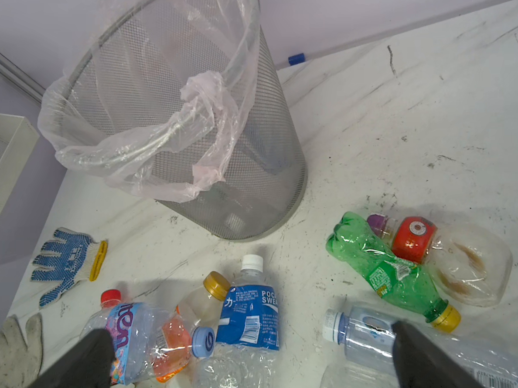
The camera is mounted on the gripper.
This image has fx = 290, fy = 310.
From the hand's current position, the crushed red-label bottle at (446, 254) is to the right.
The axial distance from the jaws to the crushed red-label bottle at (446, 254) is 18.2 cm.
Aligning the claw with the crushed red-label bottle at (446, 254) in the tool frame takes 21.7 cm to the right and 12.9 cm down.
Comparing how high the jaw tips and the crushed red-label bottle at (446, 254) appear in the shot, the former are lower.
